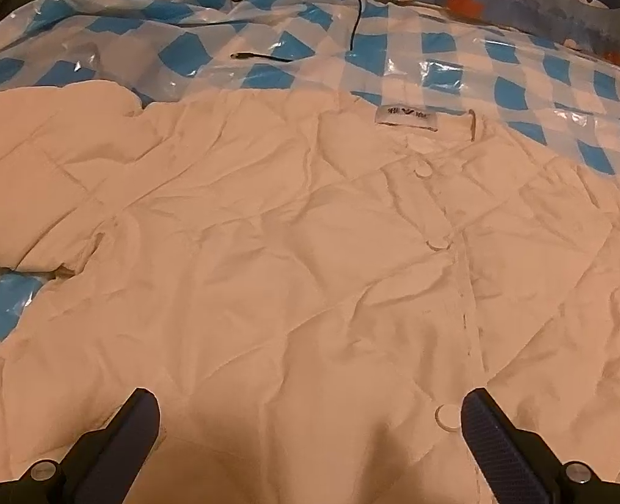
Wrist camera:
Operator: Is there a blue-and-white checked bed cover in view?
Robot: Yep
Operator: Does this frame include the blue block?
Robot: Nope
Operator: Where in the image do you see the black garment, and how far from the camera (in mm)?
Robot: Black garment not found
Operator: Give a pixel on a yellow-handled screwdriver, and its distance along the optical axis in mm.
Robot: Not in the image
